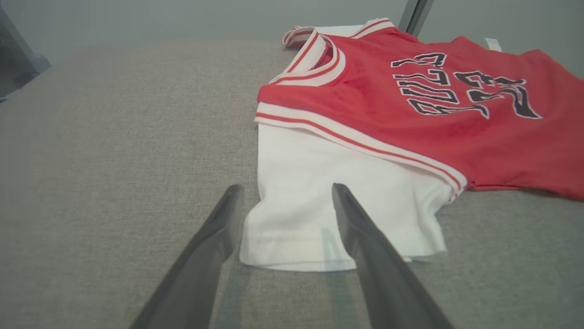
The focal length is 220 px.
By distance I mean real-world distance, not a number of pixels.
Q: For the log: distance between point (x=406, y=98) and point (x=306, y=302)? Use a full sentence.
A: Point (x=306, y=302) lies at a distance from point (x=406, y=98) of about 20.0 cm.
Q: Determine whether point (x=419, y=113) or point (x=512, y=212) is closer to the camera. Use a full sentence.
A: In the depth comparison of point (x=419, y=113) and point (x=512, y=212), the closer one is point (x=512, y=212).
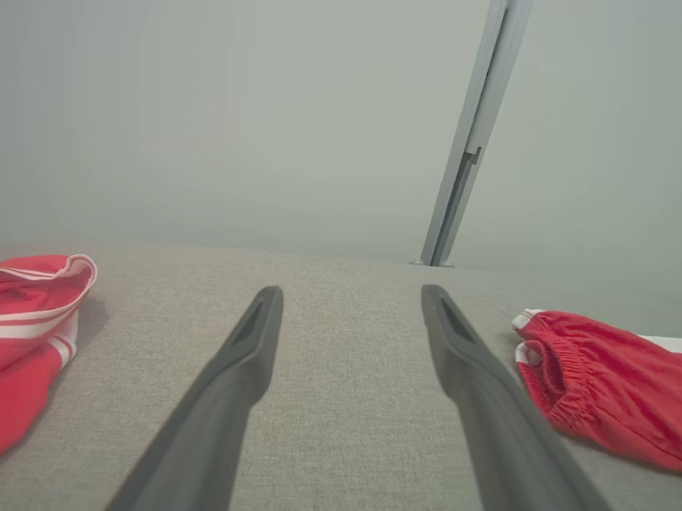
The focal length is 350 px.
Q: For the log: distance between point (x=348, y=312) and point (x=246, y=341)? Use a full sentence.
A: Point (x=246, y=341) lies at a distance from point (x=348, y=312) of about 26.0 cm.
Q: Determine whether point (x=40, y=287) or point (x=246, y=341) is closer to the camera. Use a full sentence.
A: In the depth comparison of point (x=40, y=287) and point (x=246, y=341), the closer one is point (x=246, y=341).
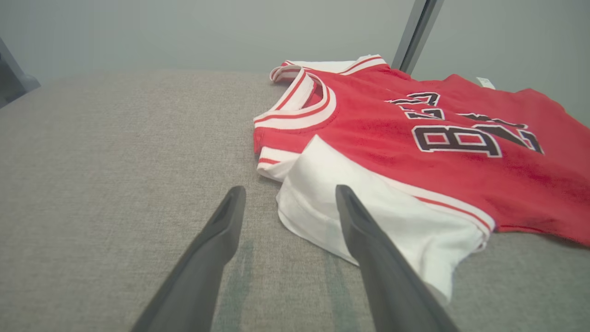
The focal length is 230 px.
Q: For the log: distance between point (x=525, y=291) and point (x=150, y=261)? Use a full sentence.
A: Point (x=150, y=261) lies at a distance from point (x=525, y=291) of about 21.8 cm.
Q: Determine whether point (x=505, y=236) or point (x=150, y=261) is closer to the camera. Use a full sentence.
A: In the depth comparison of point (x=505, y=236) and point (x=150, y=261), the closer one is point (x=150, y=261).
